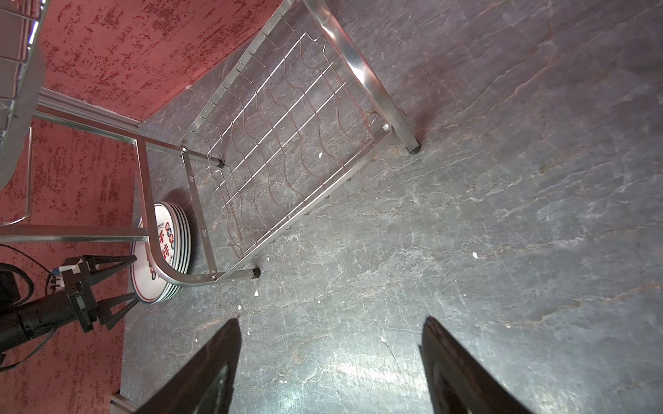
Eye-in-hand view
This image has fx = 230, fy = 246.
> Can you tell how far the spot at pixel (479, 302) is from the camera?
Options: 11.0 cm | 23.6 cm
23.6 cm
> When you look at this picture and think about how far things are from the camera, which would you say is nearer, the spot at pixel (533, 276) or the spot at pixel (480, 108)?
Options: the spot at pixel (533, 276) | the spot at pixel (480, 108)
the spot at pixel (533, 276)
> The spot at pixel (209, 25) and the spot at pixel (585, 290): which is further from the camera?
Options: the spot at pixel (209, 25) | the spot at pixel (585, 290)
the spot at pixel (209, 25)
